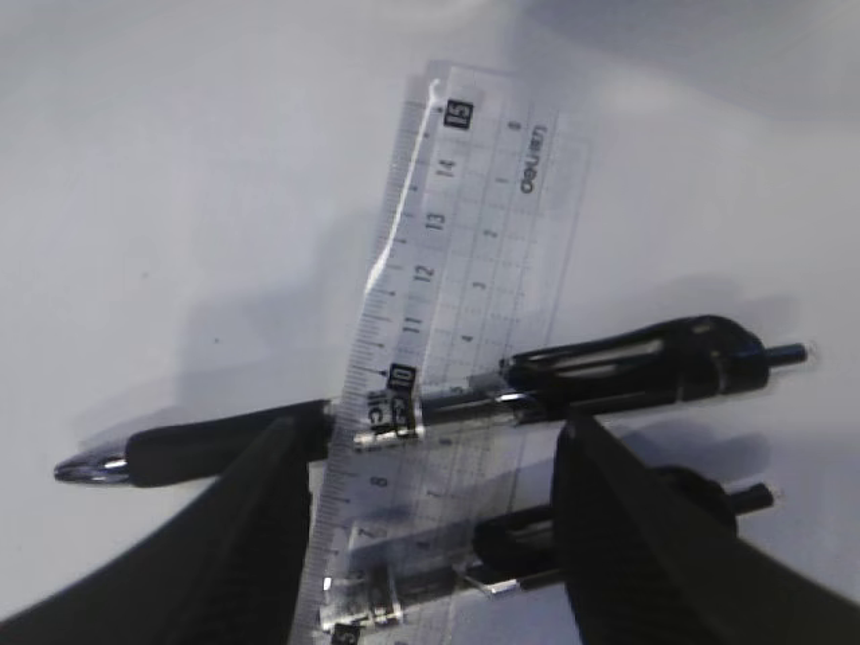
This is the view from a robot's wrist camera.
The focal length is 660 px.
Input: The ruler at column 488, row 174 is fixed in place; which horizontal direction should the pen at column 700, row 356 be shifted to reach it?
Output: Left
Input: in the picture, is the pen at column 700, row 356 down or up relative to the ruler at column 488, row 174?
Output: Down
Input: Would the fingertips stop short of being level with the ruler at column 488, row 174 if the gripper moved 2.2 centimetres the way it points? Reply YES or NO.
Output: YES
